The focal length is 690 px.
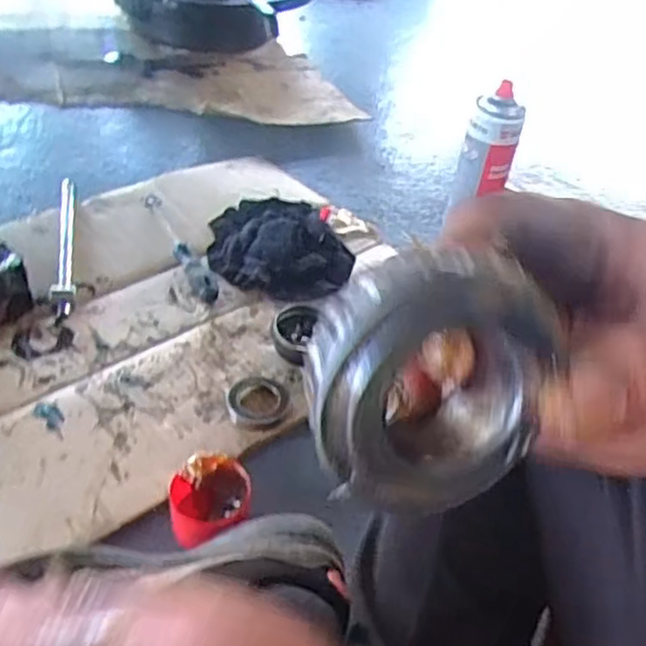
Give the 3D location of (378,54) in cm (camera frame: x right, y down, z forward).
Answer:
(12.0, -58.1, 149.7)

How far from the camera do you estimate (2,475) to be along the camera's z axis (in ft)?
1.958

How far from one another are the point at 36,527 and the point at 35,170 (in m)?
0.572

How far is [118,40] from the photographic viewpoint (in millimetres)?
1311

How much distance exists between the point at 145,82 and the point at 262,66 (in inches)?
8.85

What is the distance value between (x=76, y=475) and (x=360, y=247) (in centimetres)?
45.8

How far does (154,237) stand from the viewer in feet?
2.824

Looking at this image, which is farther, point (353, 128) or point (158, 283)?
point (353, 128)

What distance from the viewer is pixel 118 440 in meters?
0.634

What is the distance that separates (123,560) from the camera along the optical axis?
46.8cm

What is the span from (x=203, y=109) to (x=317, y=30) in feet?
1.602

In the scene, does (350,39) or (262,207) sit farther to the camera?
(350,39)

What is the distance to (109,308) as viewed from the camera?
76.1 centimetres

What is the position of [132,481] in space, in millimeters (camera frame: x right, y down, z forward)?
(-167, 139, 606)

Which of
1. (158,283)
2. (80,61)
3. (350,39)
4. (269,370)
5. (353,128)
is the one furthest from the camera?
(350,39)

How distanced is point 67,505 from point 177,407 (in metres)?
0.135

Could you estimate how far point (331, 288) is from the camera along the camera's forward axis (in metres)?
0.812

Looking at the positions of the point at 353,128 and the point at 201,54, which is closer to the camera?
the point at 353,128

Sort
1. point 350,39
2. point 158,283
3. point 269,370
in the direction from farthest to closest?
point 350,39
point 158,283
point 269,370

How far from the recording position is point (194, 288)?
31.01 inches

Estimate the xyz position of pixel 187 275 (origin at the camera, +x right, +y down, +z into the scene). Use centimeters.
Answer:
(-15.7, -5.5, 79.9)

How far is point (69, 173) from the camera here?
3.197 feet

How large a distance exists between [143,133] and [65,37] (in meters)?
0.368
